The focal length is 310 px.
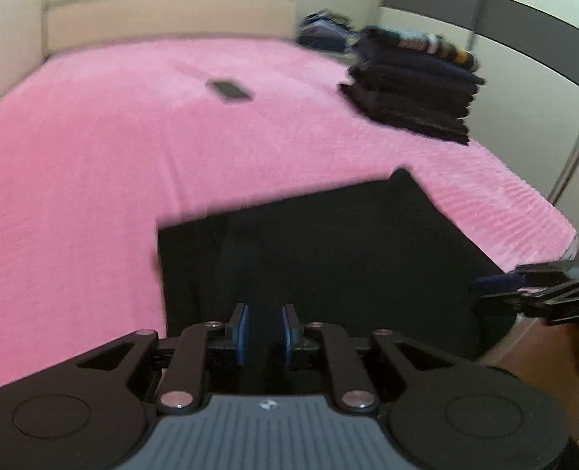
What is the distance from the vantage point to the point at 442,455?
0.138 ft

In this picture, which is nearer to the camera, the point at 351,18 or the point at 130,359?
the point at 130,359

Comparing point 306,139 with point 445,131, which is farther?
point 445,131

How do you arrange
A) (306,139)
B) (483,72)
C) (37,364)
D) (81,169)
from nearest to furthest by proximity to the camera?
(37,364) → (81,169) → (306,139) → (483,72)

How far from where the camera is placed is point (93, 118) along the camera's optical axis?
476 millimetres

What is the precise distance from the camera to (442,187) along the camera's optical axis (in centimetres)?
47.2

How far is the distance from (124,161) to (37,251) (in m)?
0.185

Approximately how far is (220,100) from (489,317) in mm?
605

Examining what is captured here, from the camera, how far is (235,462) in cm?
4.4

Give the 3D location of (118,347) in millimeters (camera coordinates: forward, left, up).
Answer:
(79, 51, -33)

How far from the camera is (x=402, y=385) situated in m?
0.068

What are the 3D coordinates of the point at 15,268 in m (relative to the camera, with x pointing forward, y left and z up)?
(0.220, 0.273, -0.031)

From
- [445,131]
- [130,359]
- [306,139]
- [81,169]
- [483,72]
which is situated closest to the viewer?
[130,359]

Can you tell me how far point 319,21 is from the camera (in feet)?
5.320

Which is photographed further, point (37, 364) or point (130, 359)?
point (37, 364)

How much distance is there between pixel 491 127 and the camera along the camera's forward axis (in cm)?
149.4

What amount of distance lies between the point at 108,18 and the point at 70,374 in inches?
75.04

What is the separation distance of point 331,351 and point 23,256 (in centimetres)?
32.0

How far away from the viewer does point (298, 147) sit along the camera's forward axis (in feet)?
1.582

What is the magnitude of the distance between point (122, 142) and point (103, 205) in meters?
0.163

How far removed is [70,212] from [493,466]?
1.278ft

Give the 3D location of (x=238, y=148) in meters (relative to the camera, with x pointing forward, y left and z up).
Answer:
(0.446, 0.075, 0.129)

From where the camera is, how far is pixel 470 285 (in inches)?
10.50
